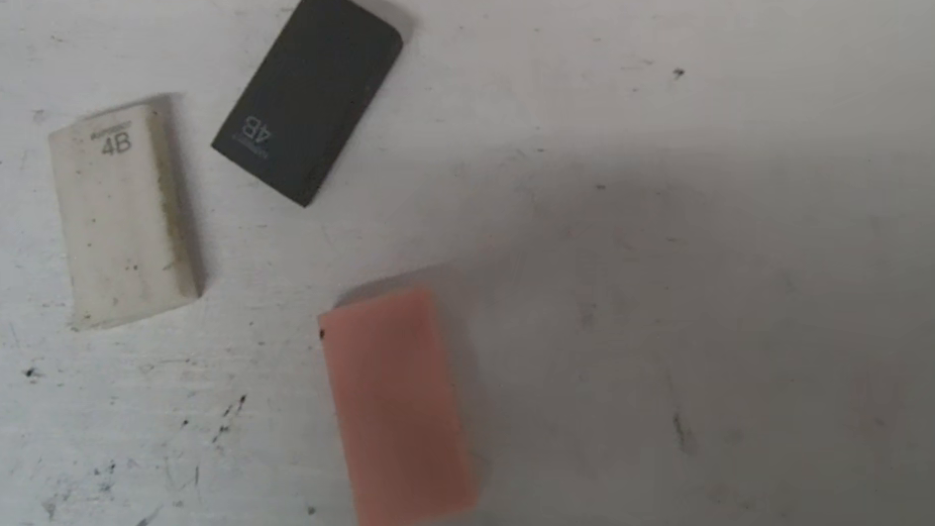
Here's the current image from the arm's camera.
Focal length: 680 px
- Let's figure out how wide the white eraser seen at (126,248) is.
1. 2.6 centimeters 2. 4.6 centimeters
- 1.
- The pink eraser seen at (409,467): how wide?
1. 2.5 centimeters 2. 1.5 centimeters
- 1.
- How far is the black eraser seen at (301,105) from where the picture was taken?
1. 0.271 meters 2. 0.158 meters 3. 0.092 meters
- 2.
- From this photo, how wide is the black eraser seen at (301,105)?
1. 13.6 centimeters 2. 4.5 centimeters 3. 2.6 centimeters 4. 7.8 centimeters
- 3.
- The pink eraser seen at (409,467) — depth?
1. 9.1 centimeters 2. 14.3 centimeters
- 2.
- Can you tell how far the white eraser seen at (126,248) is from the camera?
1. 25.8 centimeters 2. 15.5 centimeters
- 2.
